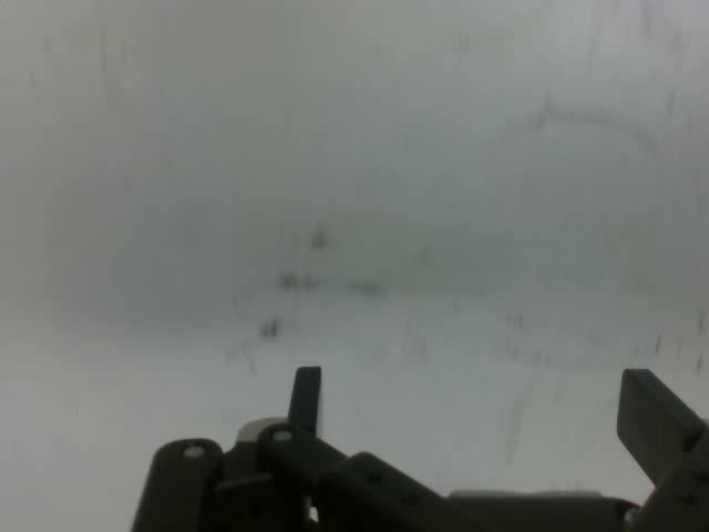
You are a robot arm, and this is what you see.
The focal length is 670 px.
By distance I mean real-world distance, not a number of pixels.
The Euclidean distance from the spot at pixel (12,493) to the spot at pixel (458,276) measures 0.219 meters.
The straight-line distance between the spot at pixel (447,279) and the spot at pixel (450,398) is 0.052 meters.
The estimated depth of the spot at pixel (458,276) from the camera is 0.297 meters.
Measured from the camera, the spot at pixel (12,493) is 0.299 meters away.
